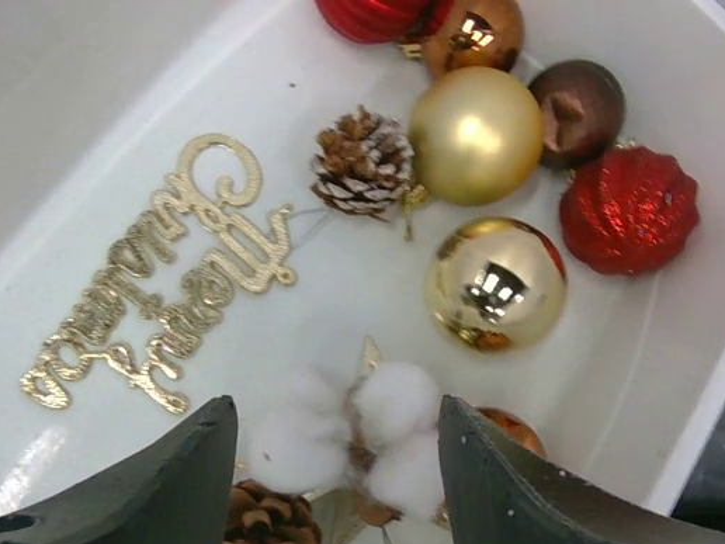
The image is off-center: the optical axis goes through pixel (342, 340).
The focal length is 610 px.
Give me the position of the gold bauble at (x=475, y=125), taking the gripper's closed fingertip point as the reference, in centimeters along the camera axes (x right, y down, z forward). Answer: (5.4, -10.2, 9.0)
